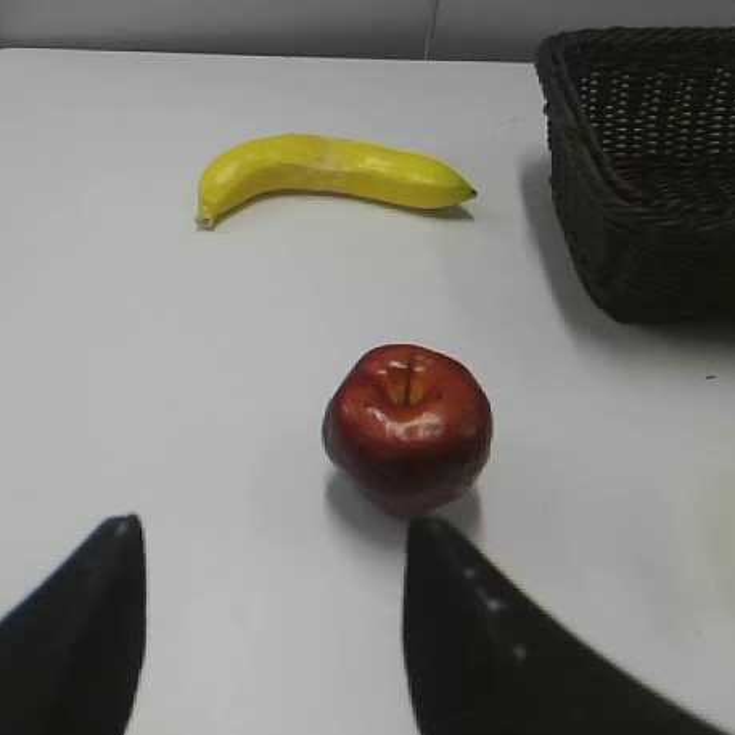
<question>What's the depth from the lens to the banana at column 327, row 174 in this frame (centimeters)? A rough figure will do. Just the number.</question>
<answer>51</answer>
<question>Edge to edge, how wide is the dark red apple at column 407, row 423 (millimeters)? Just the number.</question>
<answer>70</answer>
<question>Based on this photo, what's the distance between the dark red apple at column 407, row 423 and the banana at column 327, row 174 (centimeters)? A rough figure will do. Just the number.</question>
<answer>23</answer>
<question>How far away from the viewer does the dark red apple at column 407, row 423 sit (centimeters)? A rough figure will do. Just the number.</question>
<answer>32</answer>
